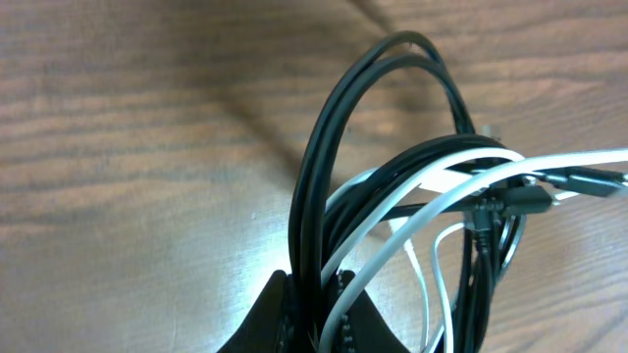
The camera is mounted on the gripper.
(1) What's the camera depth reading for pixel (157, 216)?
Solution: 0.184 meters
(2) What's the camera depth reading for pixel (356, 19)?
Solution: 0.194 meters
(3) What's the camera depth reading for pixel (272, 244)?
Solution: 0.199 meters
